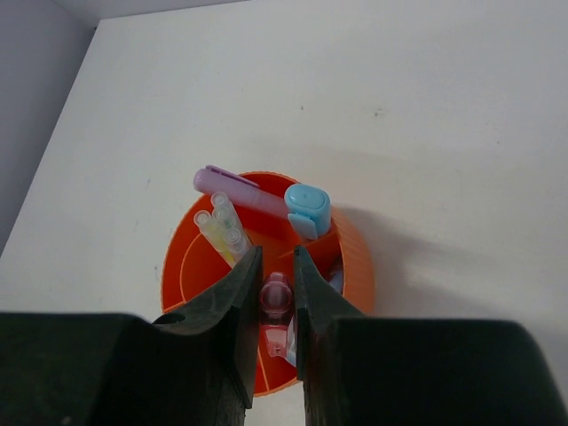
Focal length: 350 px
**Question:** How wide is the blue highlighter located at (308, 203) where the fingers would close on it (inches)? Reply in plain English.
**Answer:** The estimated width of the blue highlighter located at (308, 203) is 0.8 inches.

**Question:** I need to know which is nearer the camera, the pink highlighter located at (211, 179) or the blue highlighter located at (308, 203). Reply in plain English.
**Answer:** For the pink highlighter located at (211, 179) versus the blue highlighter located at (308, 203), closer to the camera is the blue highlighter.

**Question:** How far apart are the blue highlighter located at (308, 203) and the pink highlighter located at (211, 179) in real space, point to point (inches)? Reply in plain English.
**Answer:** The estimated distance from the pink highlighter located at (211, 179) to the blue highlighter located at (308, 203) is 3.7 inches.

